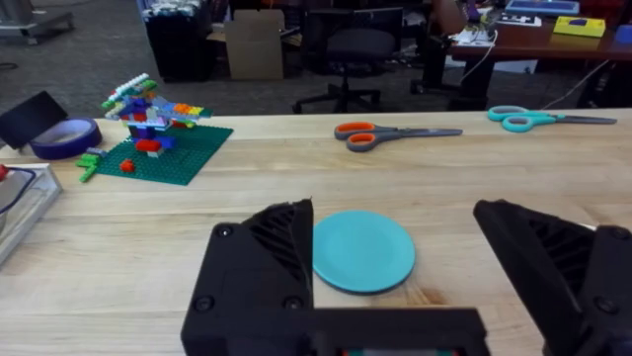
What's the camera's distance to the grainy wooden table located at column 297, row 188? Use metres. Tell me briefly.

About 0.48 meters.

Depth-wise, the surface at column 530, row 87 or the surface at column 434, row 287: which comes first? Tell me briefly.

Going with the surface at column 434, row 287.

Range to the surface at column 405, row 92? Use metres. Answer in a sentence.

That's 2.97 meters.

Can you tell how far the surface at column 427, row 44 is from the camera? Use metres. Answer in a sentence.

It's roughly 2.79 meters from the lens.

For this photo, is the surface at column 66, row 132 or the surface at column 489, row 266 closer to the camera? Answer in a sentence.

The surface at column 489, row 266 is in front.

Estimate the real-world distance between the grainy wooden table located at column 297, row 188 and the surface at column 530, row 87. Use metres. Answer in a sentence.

That's roughly 3.15 meters.

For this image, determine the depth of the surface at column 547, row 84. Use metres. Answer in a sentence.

It's 3.00 meters away.

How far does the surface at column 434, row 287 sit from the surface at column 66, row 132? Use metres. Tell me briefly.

Roughly 0.61 meters in a straight line.

